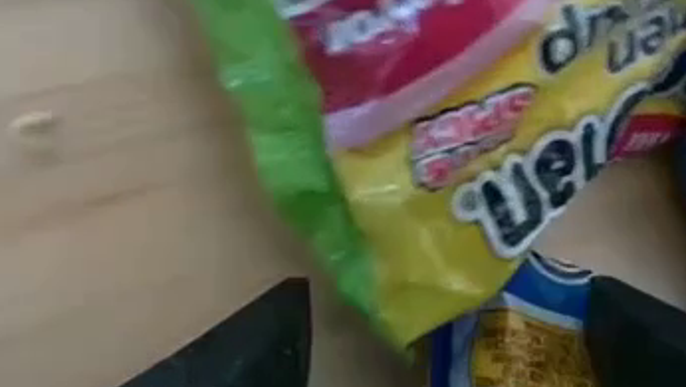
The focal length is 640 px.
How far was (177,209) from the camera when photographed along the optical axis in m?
0.115

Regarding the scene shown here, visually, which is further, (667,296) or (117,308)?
(667,296)

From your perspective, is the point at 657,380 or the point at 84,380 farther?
the point at 84,380

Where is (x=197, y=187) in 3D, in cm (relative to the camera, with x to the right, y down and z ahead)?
(-2.5, -0.1, 11.6)

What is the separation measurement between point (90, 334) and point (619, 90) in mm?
96

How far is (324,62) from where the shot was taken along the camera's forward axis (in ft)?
0.307

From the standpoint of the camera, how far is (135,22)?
11.7cm

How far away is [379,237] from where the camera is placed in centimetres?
9.7

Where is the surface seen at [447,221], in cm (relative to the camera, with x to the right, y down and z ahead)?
(1.6, 0.4, 9.7)

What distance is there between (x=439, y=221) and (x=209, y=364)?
41mm

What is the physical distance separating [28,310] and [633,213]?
119 millimetres

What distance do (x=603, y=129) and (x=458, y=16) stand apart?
0.032m

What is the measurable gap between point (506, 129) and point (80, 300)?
7.4 cm

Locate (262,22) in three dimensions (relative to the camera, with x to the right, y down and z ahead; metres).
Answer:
(-0.012, -0.025, 0.097)

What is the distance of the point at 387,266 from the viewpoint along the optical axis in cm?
9.8

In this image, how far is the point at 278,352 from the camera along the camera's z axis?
8.2 cm

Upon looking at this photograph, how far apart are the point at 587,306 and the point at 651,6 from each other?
1.94 inches

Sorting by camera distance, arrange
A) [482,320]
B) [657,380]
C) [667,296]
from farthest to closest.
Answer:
1. [667,296]
2. [482,320]
3. [657,380]

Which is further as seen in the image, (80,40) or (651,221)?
(651,221)

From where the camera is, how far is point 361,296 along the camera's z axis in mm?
99

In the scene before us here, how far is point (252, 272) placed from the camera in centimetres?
11.7

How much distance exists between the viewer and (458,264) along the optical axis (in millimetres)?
98

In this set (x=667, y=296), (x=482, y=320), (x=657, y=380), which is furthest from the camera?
(x=667, y=296)
